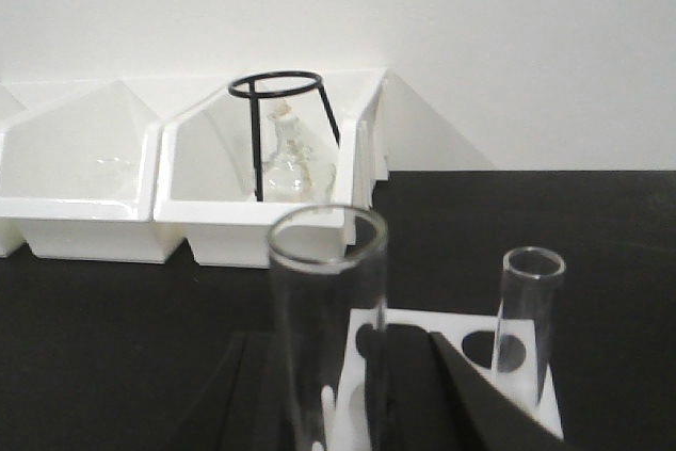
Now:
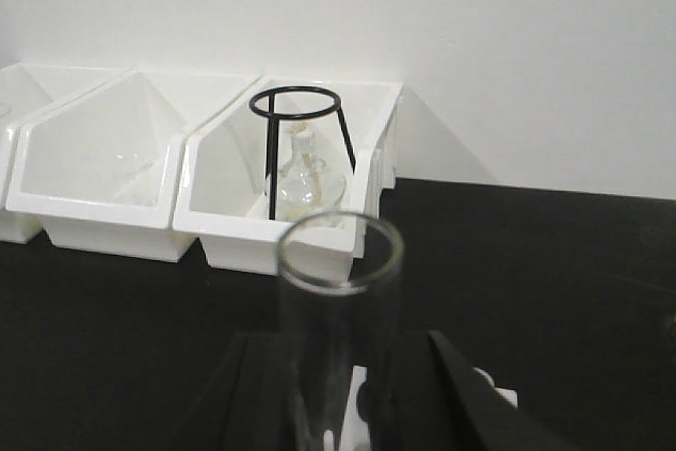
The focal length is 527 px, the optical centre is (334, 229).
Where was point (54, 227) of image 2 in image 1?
[35, 235]
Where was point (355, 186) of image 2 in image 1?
[341, 161]
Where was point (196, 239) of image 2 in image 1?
[183, 240]
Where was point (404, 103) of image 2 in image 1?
[391, 90]
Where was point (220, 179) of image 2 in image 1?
[203, 171]
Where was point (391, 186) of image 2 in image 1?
[384, 177]
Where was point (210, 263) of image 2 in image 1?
[198, 261]
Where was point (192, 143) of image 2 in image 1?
[170, 130]
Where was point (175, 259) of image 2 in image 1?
[161, 260]
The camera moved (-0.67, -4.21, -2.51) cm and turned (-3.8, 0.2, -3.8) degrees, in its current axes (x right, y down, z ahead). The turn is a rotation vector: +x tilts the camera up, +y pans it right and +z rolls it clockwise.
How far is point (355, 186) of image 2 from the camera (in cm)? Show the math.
In image 1: (341, 161)
Lens distortion: small
Without the rotation = (341, 161) rotated by (3.8, -0.2, 3.8) degrees = (345, 126)
Parallax in y = 126 − 186 = -60 px
Pixels from centre = 126 − 229 = -103 px
Depth = (focal length × move down − pixels from centre × move ahead) ÷ parallax = (527 × (-4.21) − (-103) × (-2.51)) ÷ (-60) = (-2218.67 − 258.53) ÷ (-60) = -2477.2 ÷ (-60) = 41.3 cm
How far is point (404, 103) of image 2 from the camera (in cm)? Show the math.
In image 1: (391, 90)
Lens distortion: small
Without the rotation = (391, 90) rotated by (3.8, -0.2, 3.8) degrees = (401, 56)
Parallax in y = 56 − 103 = -47 px
Pixels from centre = 56 − 229 = -173 px
Depth = (focal length × move down − pixels from centre × move ahead) ÷ parallax = (527 × (-4.21) − (-173) × (-2.51)) ÷ (-47) = (-2218.67 − 434.23) ÷ (-47) = -2652.9 ÷ (-47) = 56.4 cm
